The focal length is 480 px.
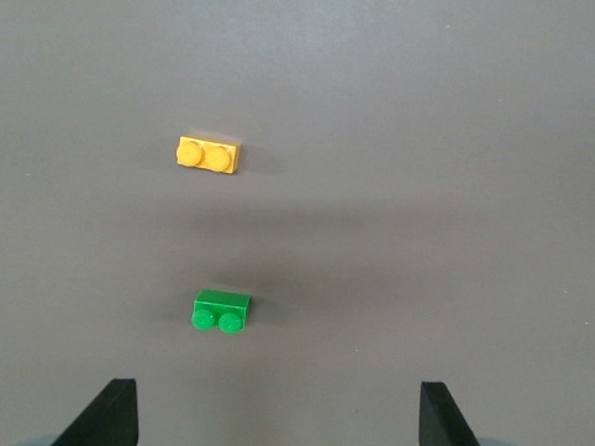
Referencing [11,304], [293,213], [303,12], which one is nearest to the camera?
[303,12]

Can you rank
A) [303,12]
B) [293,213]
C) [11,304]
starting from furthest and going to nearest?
1. [11,304]
2. [293,213]
3. [303,12]

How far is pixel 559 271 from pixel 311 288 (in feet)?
1.036

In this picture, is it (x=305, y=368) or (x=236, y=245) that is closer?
(x=236, y=245)

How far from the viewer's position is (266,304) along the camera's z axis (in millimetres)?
620

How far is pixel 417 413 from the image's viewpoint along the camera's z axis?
2.151 ft

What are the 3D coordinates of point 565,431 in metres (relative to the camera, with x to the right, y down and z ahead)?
(0.374, 0.290, 0.657)

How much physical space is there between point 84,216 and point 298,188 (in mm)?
267

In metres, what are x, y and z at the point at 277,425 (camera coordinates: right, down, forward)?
(-0.028, 0.280, 0.667)

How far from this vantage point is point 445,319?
0.618 metres

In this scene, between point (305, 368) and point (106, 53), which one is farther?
point (305, 368)

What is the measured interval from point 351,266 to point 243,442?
0.299 meters

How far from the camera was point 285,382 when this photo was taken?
0.649 m

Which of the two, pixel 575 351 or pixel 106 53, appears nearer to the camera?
pixel 106 53

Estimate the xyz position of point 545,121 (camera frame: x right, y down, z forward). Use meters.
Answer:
(0.292, -0.119, 0.550)

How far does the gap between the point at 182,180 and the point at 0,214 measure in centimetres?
23.2

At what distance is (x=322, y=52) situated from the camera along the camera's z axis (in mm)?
538

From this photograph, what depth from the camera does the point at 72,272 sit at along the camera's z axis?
0.616 m

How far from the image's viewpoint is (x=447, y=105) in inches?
21.60

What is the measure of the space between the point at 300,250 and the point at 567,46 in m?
0.390

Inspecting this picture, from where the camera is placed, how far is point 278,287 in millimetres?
613

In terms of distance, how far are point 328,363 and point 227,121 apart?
0.339 m

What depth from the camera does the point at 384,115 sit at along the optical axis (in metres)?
0.554
